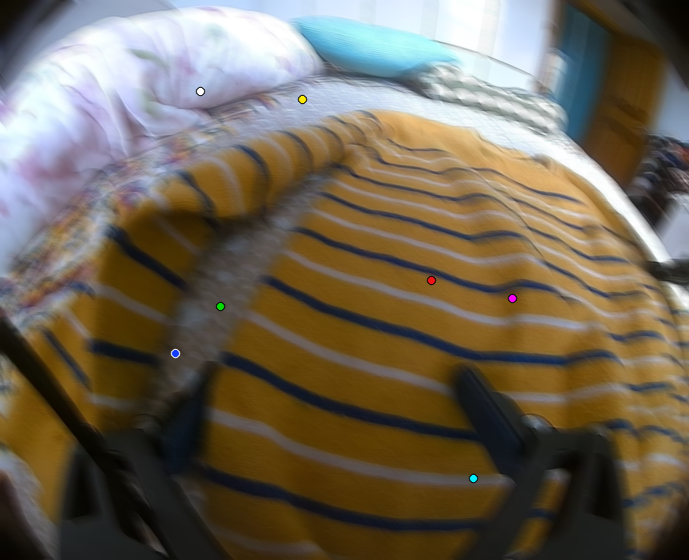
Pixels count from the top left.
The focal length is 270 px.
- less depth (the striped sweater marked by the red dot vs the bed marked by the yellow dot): the striped sweater
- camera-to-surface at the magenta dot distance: 11.7 centimetres
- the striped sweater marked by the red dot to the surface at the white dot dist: 43.2 centimetres
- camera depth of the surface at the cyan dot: 7.4 centimetres
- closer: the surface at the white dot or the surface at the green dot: the surface at the green dot
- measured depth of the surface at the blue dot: 10.6 centimetres
